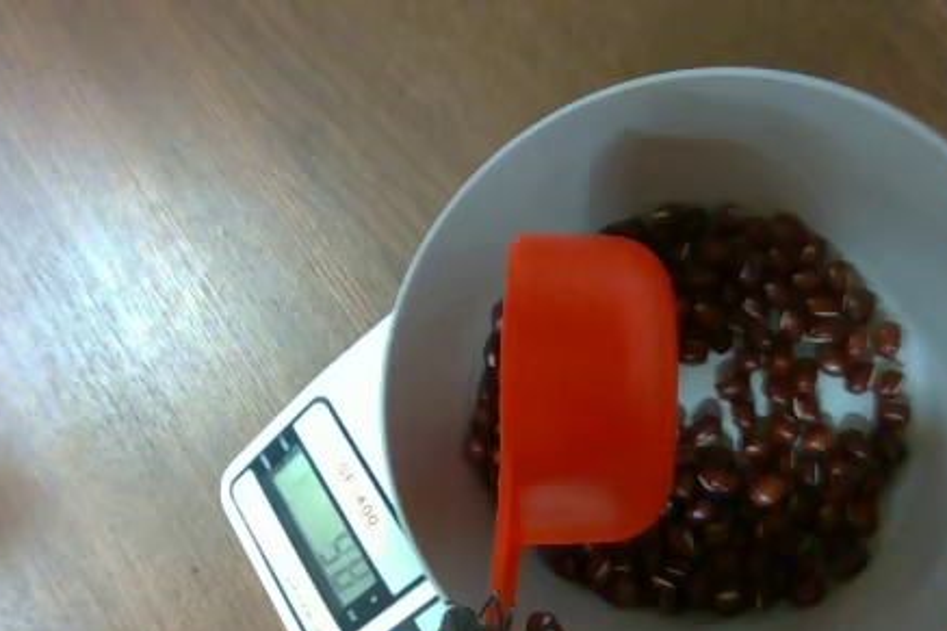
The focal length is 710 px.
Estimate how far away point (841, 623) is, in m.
0.138
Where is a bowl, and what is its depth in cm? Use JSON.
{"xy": [763, 139], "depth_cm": 13.9}
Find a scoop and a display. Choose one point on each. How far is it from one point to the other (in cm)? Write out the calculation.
Scoop: pixel (590, 332), depth ≈ 10.7 cm
Display: pixel (300, 488), depth ≈ 23.2 cm
Gap in the image plane ≈ 9.2 cm
Depth gap = 23.2 - 10.7 = 12.5 cm
Distance = √(gap in the image plane² + depth gap²) = √(9.2² + 12.5²) = 15.5 cm
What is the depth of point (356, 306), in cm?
25.2
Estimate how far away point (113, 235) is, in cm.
29.6
